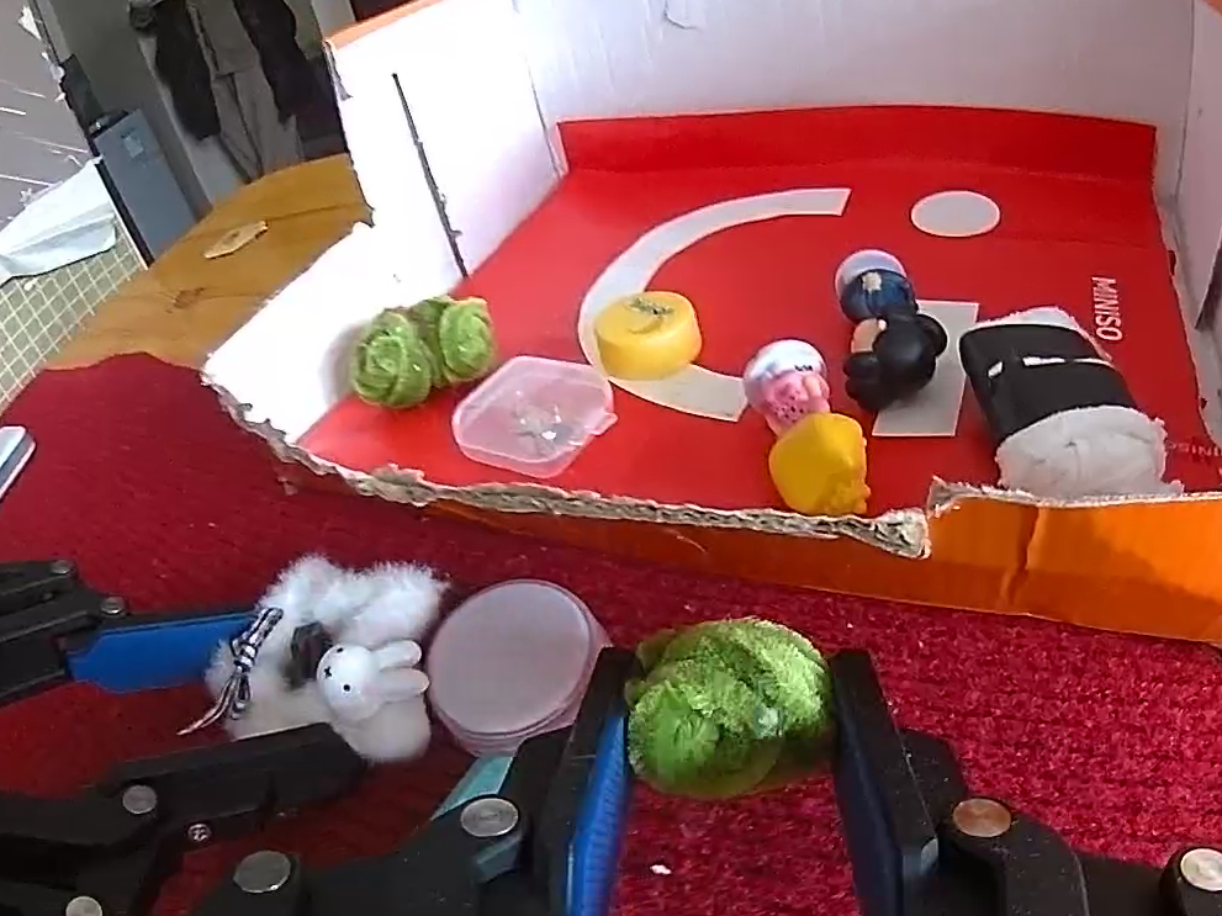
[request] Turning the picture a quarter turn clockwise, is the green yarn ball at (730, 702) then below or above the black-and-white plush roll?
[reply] above
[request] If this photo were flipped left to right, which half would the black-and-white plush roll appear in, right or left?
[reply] left
